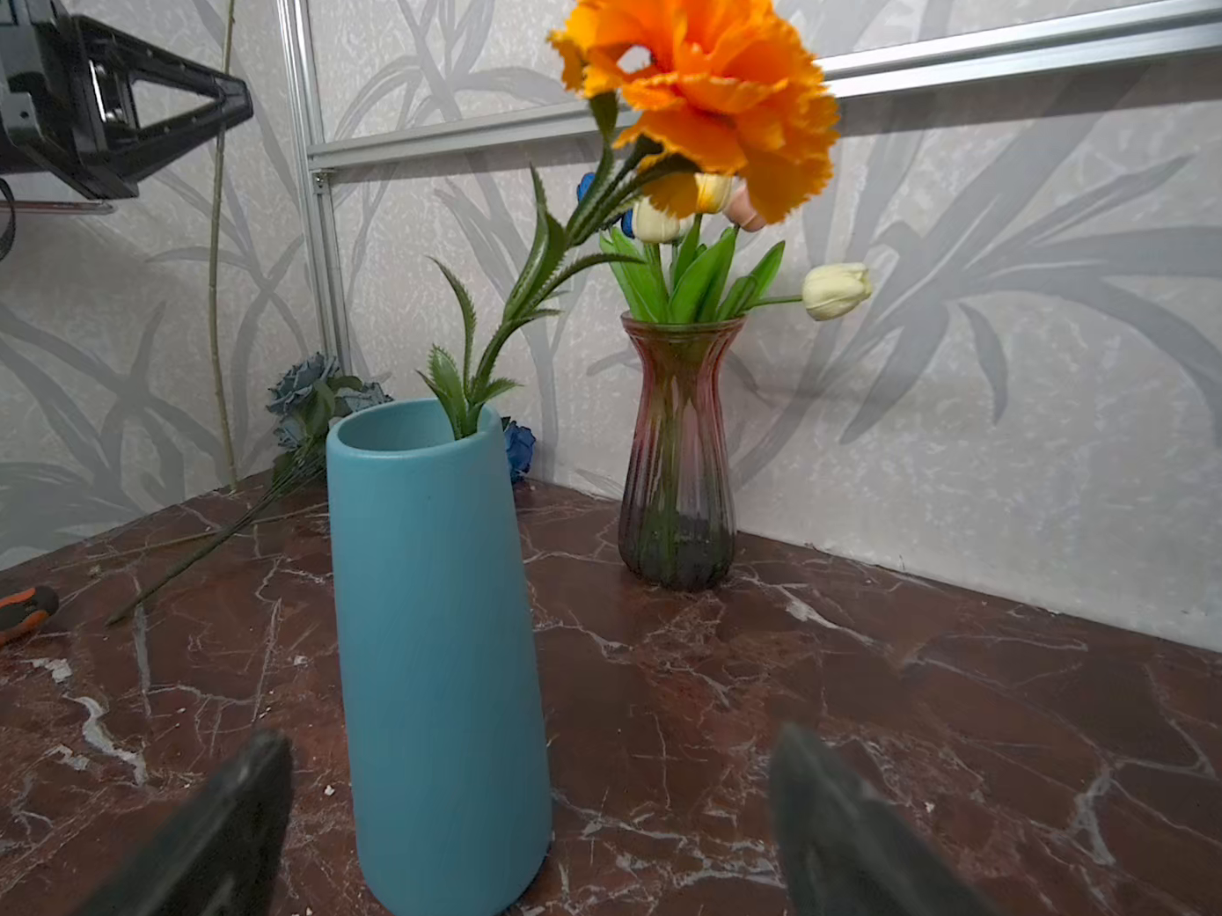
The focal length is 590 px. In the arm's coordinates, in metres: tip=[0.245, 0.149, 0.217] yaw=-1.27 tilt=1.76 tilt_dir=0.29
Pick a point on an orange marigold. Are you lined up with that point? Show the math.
Orange marigold: at (730, 98)
Spot straight below the gripper: below the image
Error right in the image ≈ 0.052 m
Error up in the image ≈ 0.066 m
Image right, in the arm's axes = (cos(yaw), sin(yaw)) = (cos(-1.27), sin(-1.27)) = (0.296, -0.955)
Image up, in the arm's axes = (-sin(yaw), cos(yaw)) = (0.955, 0.296)
Move = error right · image right + error up · image up = 0.052 · (0.296, -0.955) + 0.066 · (0.955, 0.296) = (0.078, -0.030) m
Goal = tip + move = (0.245, 0.149) + (0.078, -0.030) = (0.323, 0.119) m
Length of the move = √(0.078² + (-0.030)²) = 0.084 m
Lined up (within 0.02 m)? 0.084 ≥ 0.02, so no
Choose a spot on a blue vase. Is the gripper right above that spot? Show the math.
Blue vase: at (431, 582)
Spot straight below the gripper: below the image
Error right in the image ≈ -0.035 m
Error up in the image ≈ 0.129 m
Image right, in the arm's axes = (cos(yaw), sin(yaw)) = (cos(-1.27), sin(-1.27)) = (0.296, -0.955)
Image up, in the arm's axes = (-sin(yaw), cos(yaw)) = (0.955, 0.296)
Move = error right · image right + error up · image up = -0.035 · (0.296, -0.955) + 0.129 · (0.955, 0.296) = (0.113, 0.072) m
Goal = tip + move = (0.245, 0.149) + (0.113, 0.072) = (0.358, 0.221) m
Length of the move = √(0.113² + 0.072²) = 0.134 m
Lined up (within 0.02 m)? 0.134 ≥ 0.02, so no
